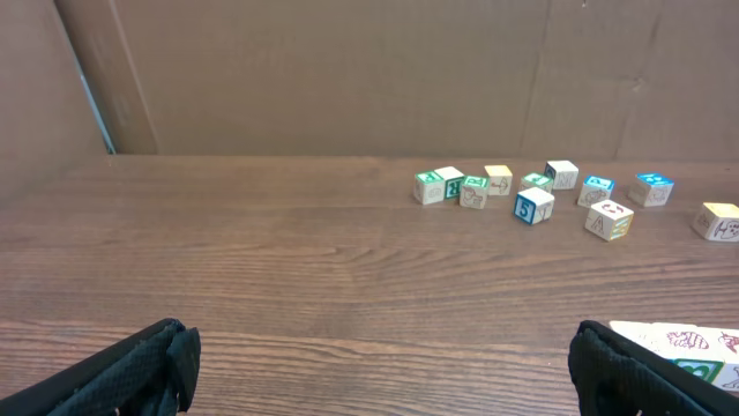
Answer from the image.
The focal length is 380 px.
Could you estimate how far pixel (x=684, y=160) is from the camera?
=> 57.4 cm
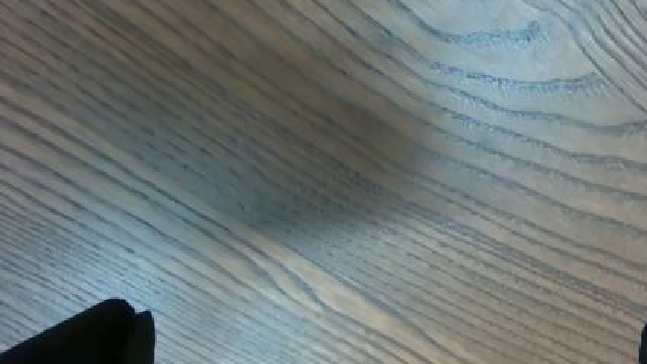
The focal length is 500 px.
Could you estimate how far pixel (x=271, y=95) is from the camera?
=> 17.5 cm
